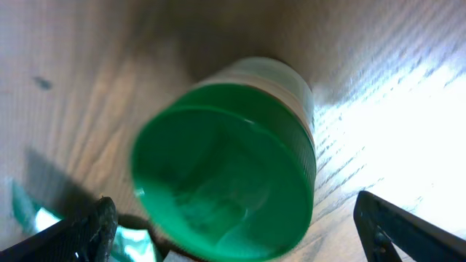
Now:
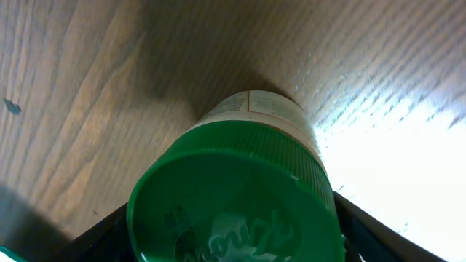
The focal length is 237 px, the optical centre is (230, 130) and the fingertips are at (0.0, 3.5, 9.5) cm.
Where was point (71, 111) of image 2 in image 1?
[97, 84]
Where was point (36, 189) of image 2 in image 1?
[71, 160]
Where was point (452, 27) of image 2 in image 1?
out of view
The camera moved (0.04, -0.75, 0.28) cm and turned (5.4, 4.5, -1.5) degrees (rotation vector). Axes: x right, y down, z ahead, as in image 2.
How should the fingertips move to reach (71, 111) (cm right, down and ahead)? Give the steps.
Match in image 1: (97, 84)
Lens distortion: small
With the camera's turn undone = (97, 84) rotated by (-5.4, -4.5, 1.5) degrees = (75, 101)
Parallax in y = 101 - 111 = -10 px
Pixels from centre = 101 - 130 = -29 px
Depth = (focal length * move down - pixels from centre * move ahead) / parallax = (237 * (-0.75) - (-29) * 0.28) / (-10) = (-177.75 - (-8.12)) / (-10) = -169.63 / (-10) = 17.0 cm
Right of the camera = (x - centre x) * depth / focal length = (71 - 230) * 17.0 / 237 = -11.4 cm
Down from the camera = (y - centre y) * depth / focal length = (111 - 130) * 17.0 / 237 = -1.4 cm
Offset = (right, down, depth) - fingertips = (-11.4, -1.4, 17.0) - (0.0, 3.5, 9.5) = (-11.4, -4.9, 7.5) cm
Would the fingertips close on that exact spot? no
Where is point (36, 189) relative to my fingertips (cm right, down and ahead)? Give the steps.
Match in image 1: (71, 160)
Lens distortion: small
With the camera's turn undone = (71, 160) rotated by (-5.4, -4.5, 1.5) degrees = (38, 181)
Parallax in y = 181 - 189 = -8 px, too small to triangulate
Estimated depth ~ 21.7 cm
Right of the camera ~ -18.1 cm
Down from the camera ~ 5.5 cm
Offset = (right, down, depth) - fingertips = (-18.1, 5.5, 21.7) - (0.0, 3.5, 9.5) = (-18.1, 2.0, 12.2) cm
Would the fingertips close on that exact spot? no
